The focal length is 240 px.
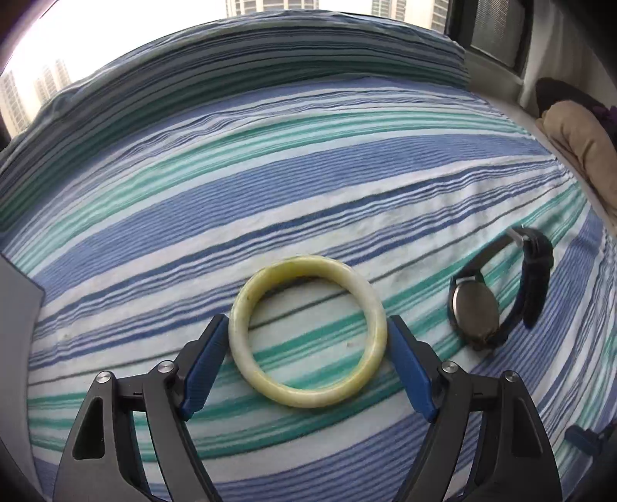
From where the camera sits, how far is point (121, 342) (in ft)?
0.346

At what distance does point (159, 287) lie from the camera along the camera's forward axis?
4.94 inches

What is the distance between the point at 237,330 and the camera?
10.6 cm

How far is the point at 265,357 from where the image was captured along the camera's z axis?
0.106m

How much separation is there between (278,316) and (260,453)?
0.071 meters

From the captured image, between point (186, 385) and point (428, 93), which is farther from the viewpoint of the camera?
point (428, 93)

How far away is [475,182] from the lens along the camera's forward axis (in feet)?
0.570

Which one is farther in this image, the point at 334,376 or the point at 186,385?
the point at 334,376

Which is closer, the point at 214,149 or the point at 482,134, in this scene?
the point at 214,149

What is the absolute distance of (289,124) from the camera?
217 mm

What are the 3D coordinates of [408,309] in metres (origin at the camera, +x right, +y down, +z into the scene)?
(0.054, 0.028, 0.118)

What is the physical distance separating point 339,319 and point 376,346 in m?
0.024

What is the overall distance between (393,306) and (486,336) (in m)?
0.058

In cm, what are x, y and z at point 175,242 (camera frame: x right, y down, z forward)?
(-8.7, -0.9, 14.2)

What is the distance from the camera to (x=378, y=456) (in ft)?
0.256

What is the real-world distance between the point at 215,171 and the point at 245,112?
0.369 ft

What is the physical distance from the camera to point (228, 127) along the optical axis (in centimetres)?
22.0
